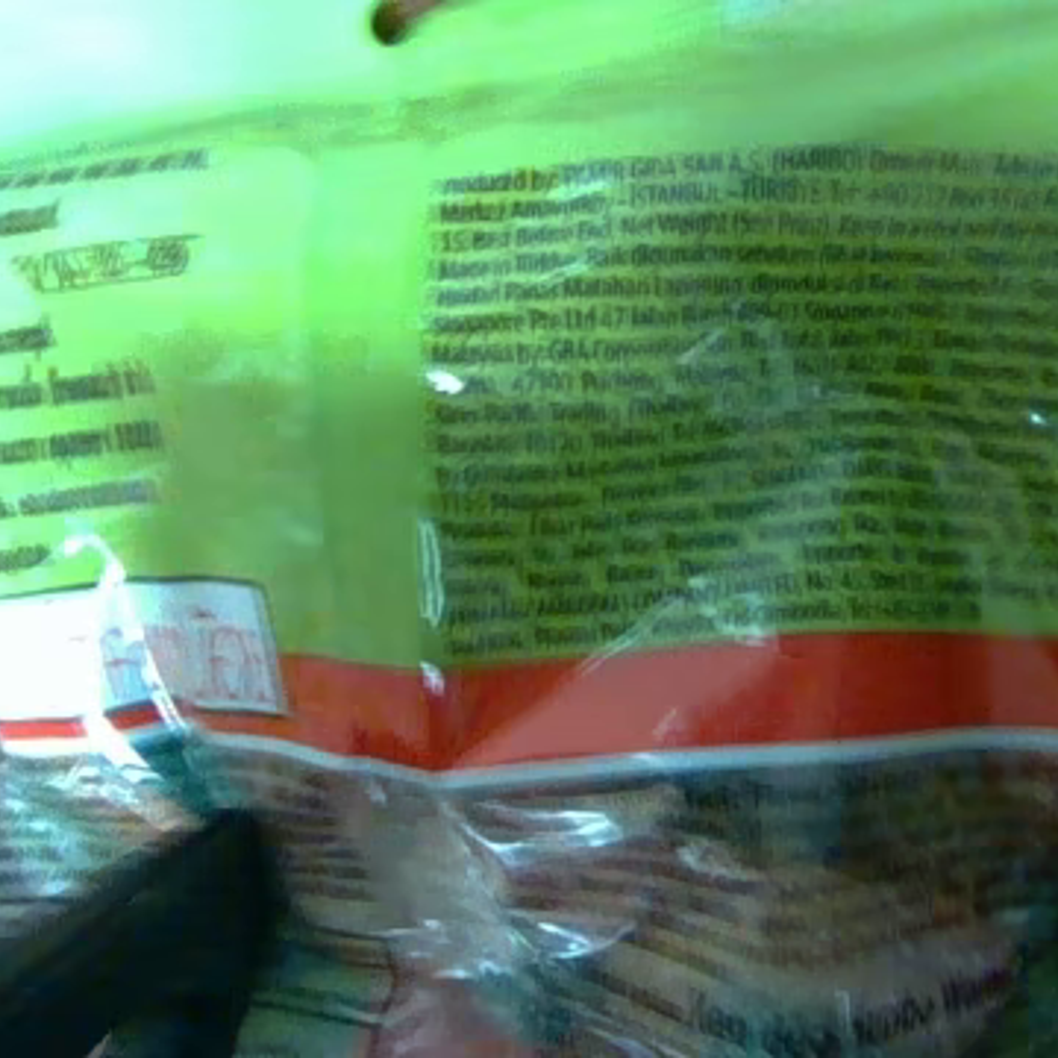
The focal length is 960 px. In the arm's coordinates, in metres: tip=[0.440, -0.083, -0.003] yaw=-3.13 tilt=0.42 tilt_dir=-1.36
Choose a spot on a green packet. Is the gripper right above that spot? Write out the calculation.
Green packet: at (539, 401)
Going straight down, the gripper lands at: (651, 868)
Gap right in the image ≈ -0.007 m
Gap up in the image ≈ 0.044 m
Image right, in the arm's axes = (cos(yaw), sin(yaw)) = (cos(-3.13), sin(-3.13)) = (-1.000, -0.012)
Image up, in the arm's axes = (-sin(yaw), cos(yaw)) = (0.012, -1.000)
Move = gap right · image right + gap up · image up = -0.007 · (-1.000, -0.012) + 0.044 · (0.012, -1.000) = (0.008, -0.044) m
Target = tip + move = (0.440, -0.083) + (0.008, -0.044) = (0.448, -0.127) m
Length of the move = √(0.008² + (-0.044)²) = 0.045 m
Lined up (within 0.02 m)? 0.045 ≥ 0.02, so no
